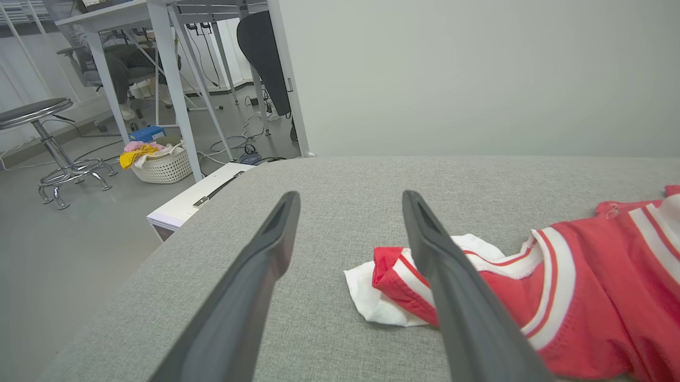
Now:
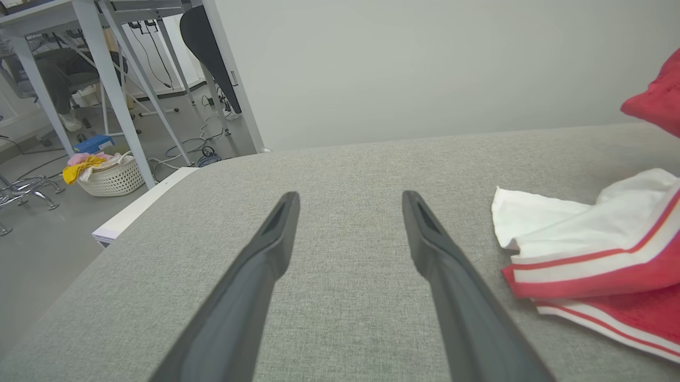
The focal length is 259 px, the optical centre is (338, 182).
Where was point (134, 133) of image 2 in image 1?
[188, 127]
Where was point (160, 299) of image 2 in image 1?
hidden
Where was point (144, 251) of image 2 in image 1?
[216, 238]
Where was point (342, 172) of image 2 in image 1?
[398, 182]
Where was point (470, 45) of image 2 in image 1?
[527, 66]
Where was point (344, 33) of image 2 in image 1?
[400, 48]
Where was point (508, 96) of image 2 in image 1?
[561, 119]
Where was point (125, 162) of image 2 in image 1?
[175, 153]
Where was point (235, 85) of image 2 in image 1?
[290, 91]
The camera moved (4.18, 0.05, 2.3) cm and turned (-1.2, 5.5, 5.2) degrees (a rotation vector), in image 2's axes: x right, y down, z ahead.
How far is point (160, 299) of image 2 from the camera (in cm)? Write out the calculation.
Same point in image 1: hidden, so can't triangulate
Estimated depth ≈ 22.6 cm
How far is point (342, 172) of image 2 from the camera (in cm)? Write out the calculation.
Same point in image 1: (398, 182)
Lens distortion: small
Corrected for the turn = (398, 182) rotated by (1.2, -5.5, -5.2) degrees = (372, 172)
Disparity in x = 372 − 342 = 30 px
Pixels from centre = 372 − 338 = 34 px
Depth = (focal length × move right − pixels from centre × move ahead) / disparity = (259 × 4.18 − 34 × 2.3) / 30 = (1082.62 − 78.2) / 30 = 1004.42 / 30 = 33.5 cm
